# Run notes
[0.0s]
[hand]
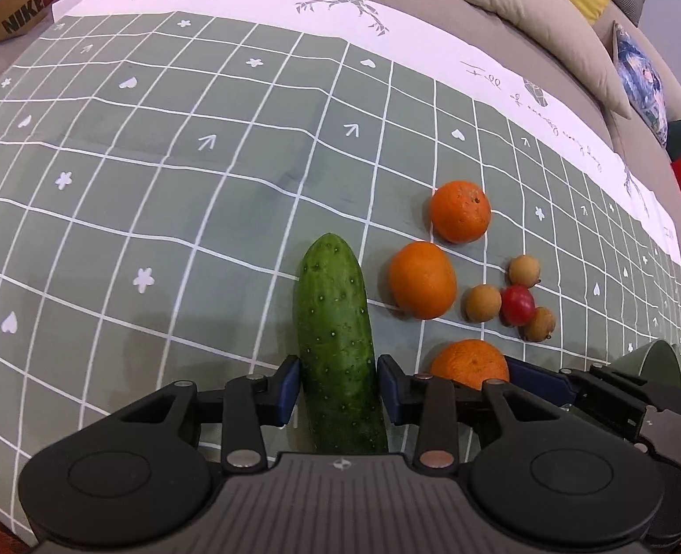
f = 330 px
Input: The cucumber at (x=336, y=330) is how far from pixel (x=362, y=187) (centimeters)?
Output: 11
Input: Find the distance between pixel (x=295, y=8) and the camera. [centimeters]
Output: 27
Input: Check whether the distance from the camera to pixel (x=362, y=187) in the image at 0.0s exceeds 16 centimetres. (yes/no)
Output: yes
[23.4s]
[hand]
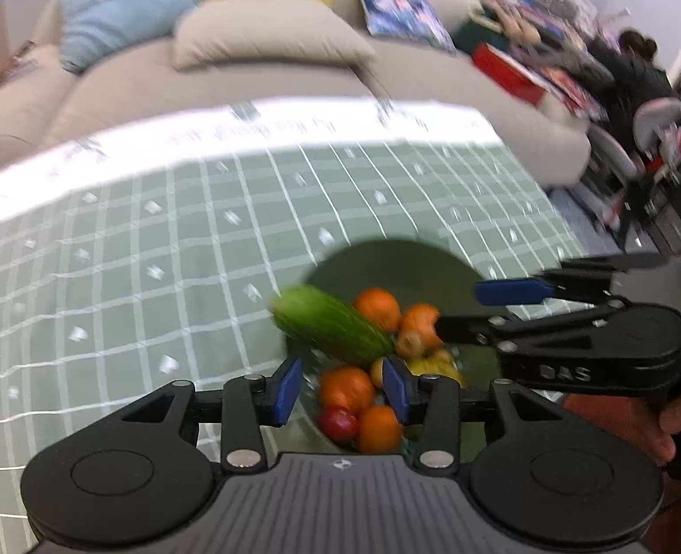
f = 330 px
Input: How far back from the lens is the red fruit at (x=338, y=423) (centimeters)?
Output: 22
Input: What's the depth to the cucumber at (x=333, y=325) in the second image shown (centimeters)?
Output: 20
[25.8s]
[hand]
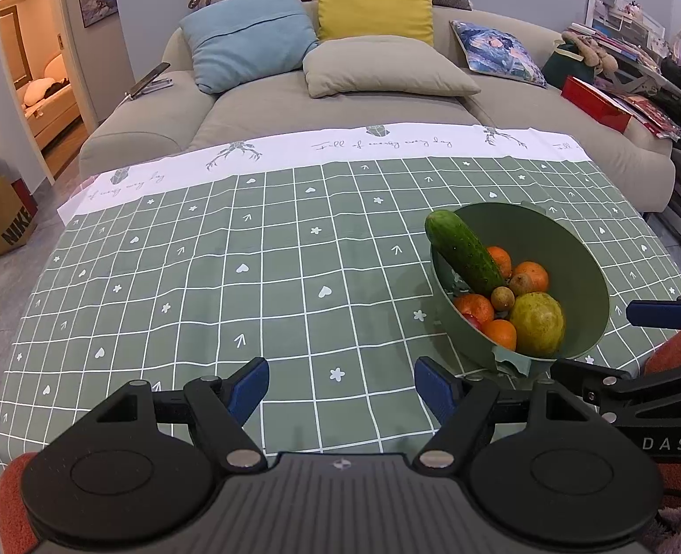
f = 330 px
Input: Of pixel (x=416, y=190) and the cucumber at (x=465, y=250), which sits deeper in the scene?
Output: pixel (x=416, y=190)
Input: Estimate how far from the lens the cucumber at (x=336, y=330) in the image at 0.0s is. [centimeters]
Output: 14
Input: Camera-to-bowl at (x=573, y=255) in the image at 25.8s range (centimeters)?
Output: 30
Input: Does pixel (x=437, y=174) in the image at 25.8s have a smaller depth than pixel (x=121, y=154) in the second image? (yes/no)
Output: no
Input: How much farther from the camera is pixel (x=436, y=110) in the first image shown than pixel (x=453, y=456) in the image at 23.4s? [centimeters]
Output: 21
